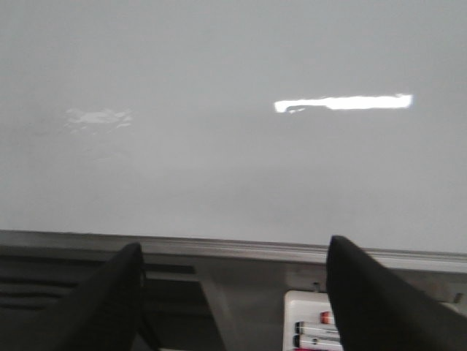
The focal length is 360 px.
Operator: Exercise: find the lateral displacement from the fingertips to the bare board @ (220,146). Give it in cm.
Robot: 1.3 centimetres to the left
Operator: How far away along the pointing direction is the bare board @ (220,146) from the gripper fingertips? Give it in cm.
Robot: About 22.9 centimetres
